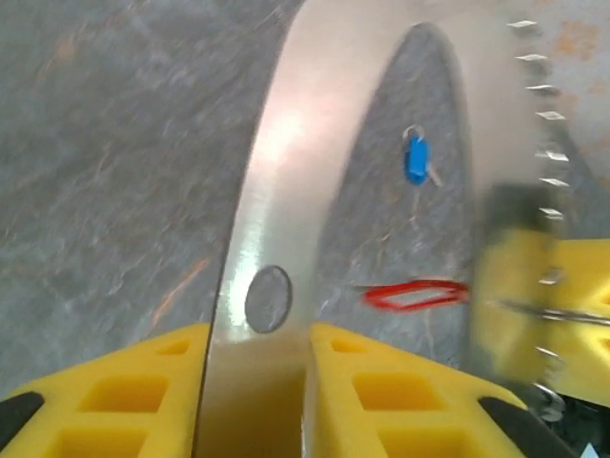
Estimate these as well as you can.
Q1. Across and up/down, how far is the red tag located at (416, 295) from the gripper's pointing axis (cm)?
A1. 13.0 right; 19.2 down

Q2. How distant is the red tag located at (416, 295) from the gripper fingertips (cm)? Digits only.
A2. 33.2

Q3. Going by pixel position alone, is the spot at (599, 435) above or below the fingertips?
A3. below

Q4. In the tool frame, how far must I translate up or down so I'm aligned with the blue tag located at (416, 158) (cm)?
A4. 11.1 down

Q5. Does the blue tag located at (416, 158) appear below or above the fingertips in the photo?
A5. above

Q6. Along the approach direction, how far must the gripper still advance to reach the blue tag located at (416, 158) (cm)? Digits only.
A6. 33.3

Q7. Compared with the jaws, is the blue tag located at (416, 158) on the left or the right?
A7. right

